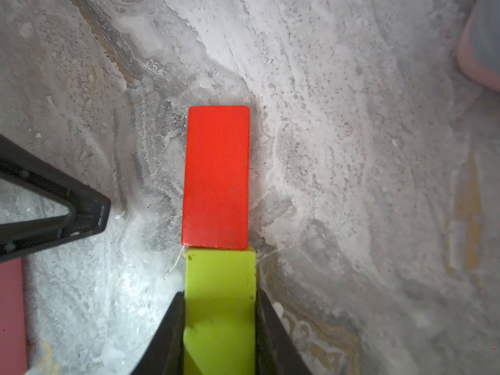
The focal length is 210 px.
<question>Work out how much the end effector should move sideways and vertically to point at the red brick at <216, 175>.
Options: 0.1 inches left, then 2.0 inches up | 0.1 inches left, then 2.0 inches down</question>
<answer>0.1 inches left, then 2.0 inches up</answer>
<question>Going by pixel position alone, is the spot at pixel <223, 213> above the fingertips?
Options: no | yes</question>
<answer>yes</answer>
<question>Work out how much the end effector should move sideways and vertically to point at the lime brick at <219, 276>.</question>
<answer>0.1 inches left, then 0.7 inches up</answer>
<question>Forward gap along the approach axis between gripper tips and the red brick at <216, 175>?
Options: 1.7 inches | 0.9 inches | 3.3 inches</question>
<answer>0.9 inches</answer>
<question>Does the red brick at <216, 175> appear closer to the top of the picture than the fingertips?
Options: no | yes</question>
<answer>yes</answer>
